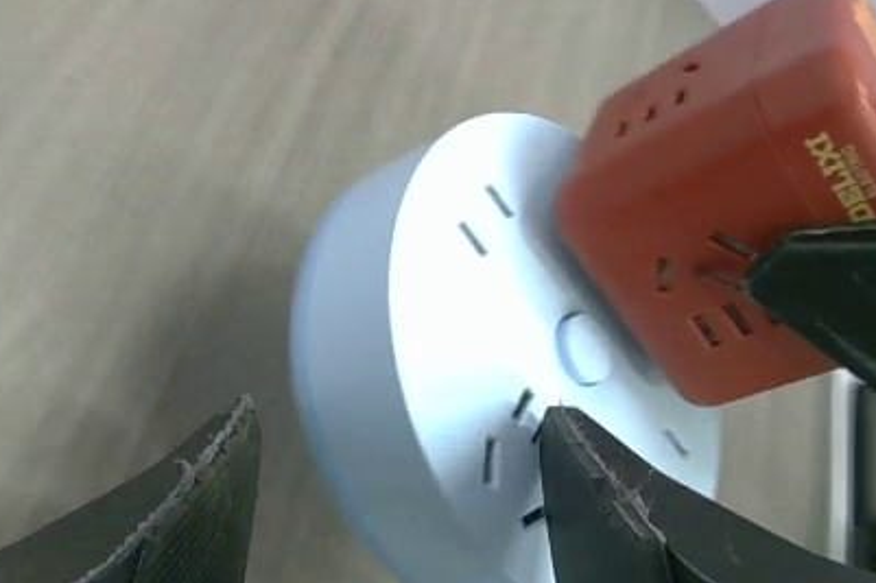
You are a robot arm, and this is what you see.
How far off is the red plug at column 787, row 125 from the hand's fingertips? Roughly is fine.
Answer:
3 inches
